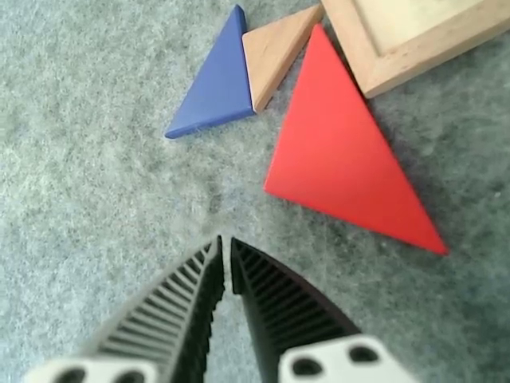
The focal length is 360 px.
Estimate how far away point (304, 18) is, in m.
0.126
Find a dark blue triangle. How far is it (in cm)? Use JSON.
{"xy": [218, 99], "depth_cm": 13.8}
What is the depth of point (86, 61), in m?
0.175
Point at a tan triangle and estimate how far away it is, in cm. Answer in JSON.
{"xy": [273, 45], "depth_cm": 13.0}
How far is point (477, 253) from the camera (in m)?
0.110
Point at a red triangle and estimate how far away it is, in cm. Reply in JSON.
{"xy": [335, 167], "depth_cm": 11.8}
